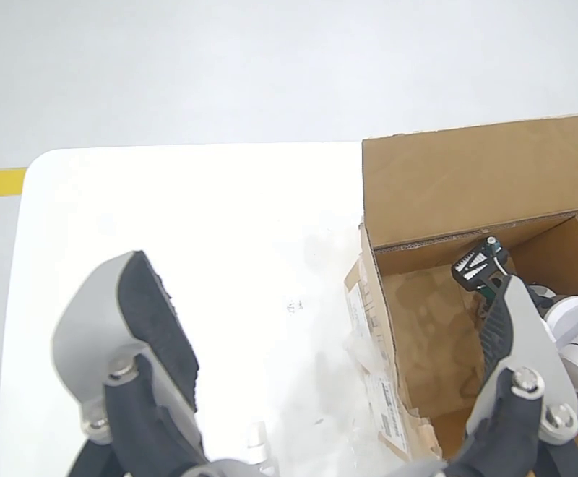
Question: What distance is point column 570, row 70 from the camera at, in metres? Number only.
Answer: 1.475

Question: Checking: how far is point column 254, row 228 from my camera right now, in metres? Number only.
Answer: 0.560

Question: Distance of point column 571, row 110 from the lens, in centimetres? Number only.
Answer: 140.7

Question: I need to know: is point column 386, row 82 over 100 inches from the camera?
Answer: no

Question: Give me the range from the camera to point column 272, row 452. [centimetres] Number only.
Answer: 46.3

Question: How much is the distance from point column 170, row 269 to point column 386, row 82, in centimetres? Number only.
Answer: 128.6

